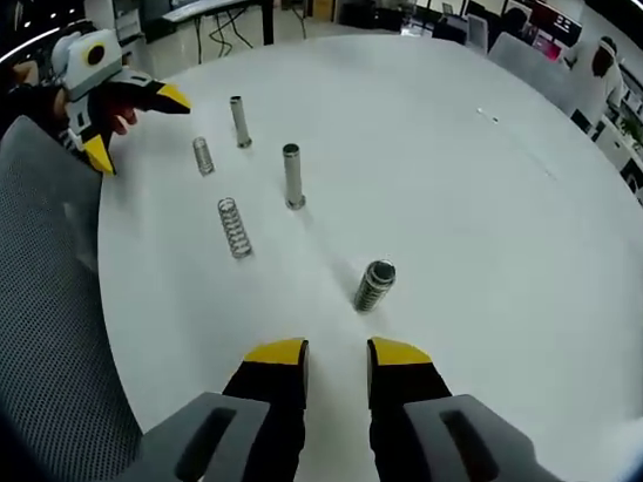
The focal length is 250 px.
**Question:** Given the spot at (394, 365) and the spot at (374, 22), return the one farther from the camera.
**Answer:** spot at (374, 22)

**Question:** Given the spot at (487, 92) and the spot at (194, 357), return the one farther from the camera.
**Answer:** spot at (487, 92)

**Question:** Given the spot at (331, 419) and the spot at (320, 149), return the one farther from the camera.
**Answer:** spot at (320, 149)

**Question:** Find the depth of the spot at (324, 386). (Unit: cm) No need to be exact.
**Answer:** 14

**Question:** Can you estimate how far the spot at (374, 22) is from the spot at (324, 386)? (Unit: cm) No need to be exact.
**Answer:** 523

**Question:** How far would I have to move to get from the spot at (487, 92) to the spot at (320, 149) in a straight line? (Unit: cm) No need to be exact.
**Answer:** 49

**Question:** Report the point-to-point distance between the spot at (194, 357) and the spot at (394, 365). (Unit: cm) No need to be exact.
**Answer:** 13

